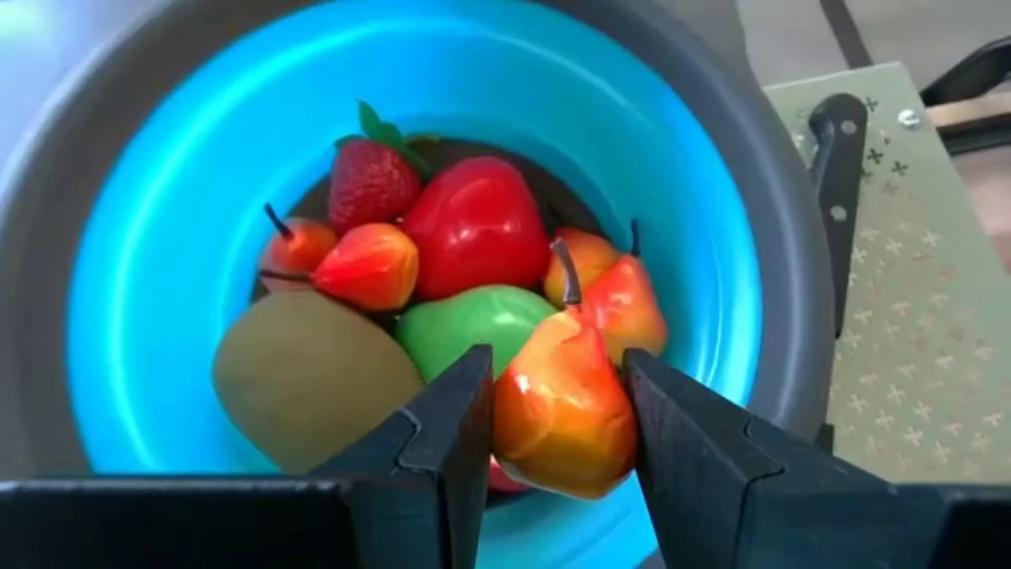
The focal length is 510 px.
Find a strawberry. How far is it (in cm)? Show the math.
Location: (372, 179)
Endpoints: (340, 231), (397, 133)
Size in the image = sqrt((397 - 340)^2 + (231 - 133)^2) = 113 px
Real size ≈ 4.2 cm
Distance = focal length * real size / size in the image = 510 * 4.2 / 113 = 19.0 cm
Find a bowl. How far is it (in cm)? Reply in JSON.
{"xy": [158, 271], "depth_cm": 14.5}
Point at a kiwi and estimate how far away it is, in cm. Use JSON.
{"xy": [308, 376], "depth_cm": 14.0}
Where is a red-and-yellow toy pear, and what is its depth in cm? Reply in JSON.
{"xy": [564, 414], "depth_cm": 8.9}
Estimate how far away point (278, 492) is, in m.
0.034
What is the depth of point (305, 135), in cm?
17.3
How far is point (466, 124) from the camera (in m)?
0.190
